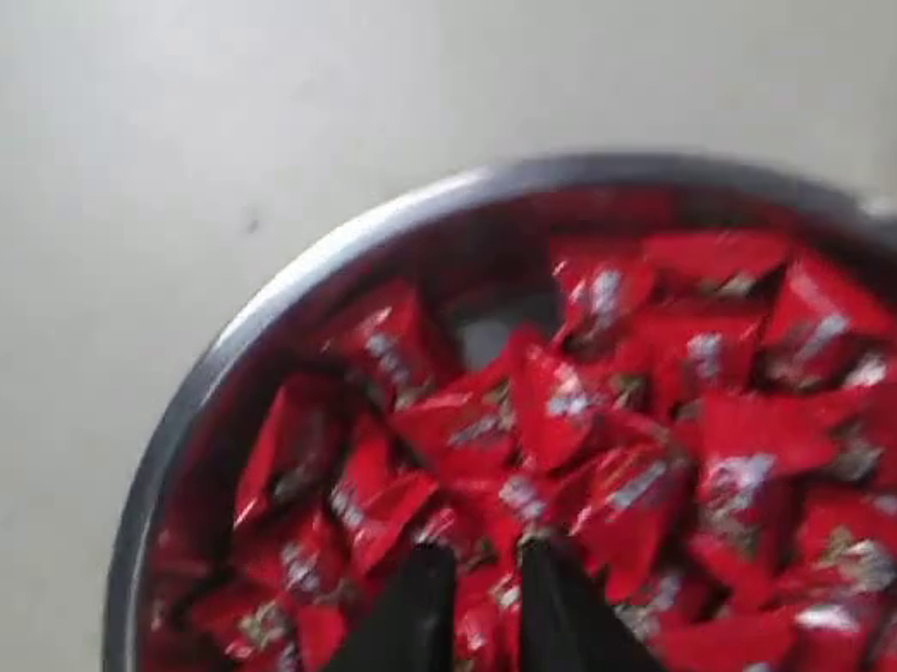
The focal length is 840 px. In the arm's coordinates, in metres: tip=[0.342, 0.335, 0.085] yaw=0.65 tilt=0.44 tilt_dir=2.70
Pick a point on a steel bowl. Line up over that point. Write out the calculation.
Steel bowl: pixel (469, 232)
Where the gripper would land: (551, 532)
Offset right in the image ≈ -0.021 m
Offset up in the image ≈ 0.068 m
Image right, in the arm's axes = (cos(yaw), sin(yaw)) = (cos(0.65), sin(0.65)) = (0.796, 0.605)
Image up, in the arm's axes = (-sin(yaw), cos(yaw)) = (-0.605, 0.796)
Move = offset right * image right + offset up * image up = -0.021 * (0.796, 0.605) + 0.068 * (-0.605, 0.796) = (-0.058, 0.041) m
Target = tip + move = (0.342, 0.335) + (-0.058, 0.041) = (0.284, 0.376) m
Distance to move = sqrt((-0.058)^2 + 0.041^2) = 0.071 m
Lined up before the move (within 0.02 m)? 0.071 >= 0.02, so no
